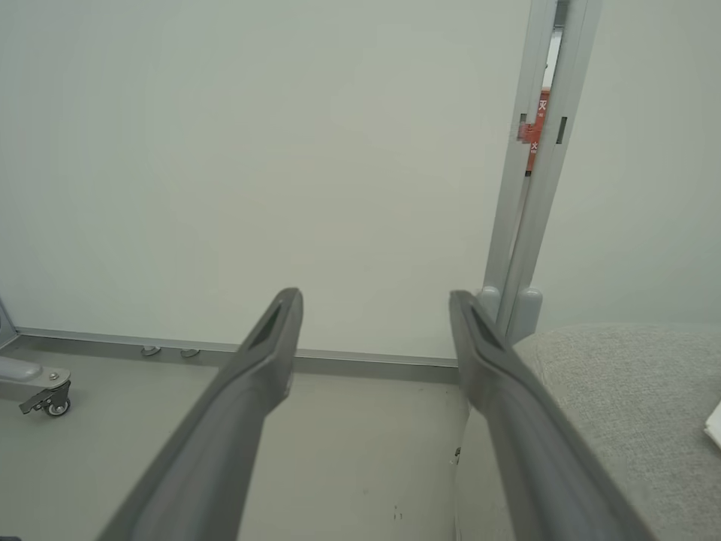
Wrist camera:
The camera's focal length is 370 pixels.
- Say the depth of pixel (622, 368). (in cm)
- about 27.3 cm
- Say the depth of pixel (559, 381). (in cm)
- about 28.4 cm
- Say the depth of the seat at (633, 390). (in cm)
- about 25.3 cm
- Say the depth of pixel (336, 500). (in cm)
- about 52.2 cm
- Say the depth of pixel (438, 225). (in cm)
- about 56.5 cm
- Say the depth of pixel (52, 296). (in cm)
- about 70.5 cm
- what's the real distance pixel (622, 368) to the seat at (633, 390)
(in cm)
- about 2.4 cm
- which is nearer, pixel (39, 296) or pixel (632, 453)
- pixel (632, 453)
